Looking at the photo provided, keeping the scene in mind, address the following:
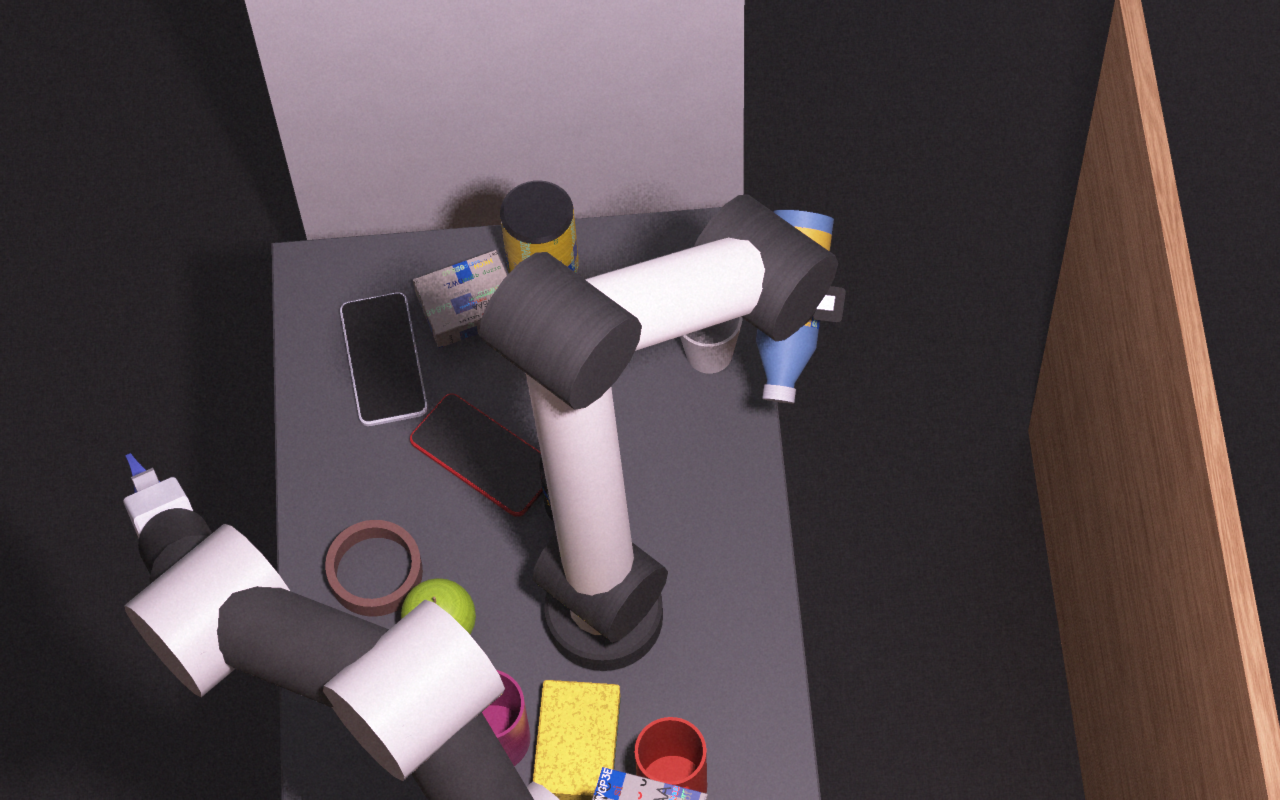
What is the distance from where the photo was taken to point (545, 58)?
3.132m

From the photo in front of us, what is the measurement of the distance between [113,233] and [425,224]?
1.654ft

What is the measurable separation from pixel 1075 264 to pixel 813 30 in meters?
0.850

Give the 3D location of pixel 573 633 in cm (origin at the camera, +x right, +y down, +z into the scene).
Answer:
(-6.4, 22.3, 272.1)

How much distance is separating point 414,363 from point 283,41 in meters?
0.420

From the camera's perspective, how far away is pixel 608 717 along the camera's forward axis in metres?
2.687

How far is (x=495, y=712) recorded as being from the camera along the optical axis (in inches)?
107.06

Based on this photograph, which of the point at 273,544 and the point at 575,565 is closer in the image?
the point at 575,565

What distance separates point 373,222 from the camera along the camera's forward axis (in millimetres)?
3409

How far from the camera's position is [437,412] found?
2.865m

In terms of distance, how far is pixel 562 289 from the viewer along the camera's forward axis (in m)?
2.198

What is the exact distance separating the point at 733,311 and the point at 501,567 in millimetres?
565

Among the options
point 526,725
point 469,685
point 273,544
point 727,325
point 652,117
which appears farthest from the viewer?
point 273,544

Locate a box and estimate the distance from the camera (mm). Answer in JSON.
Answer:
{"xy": [459, 296], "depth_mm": 2902}

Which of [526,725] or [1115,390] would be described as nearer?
[526,725]

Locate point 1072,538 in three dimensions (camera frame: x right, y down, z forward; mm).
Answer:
(492, 158, 3241)

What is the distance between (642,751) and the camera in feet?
8.650

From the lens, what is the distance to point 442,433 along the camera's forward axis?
285.4 cm
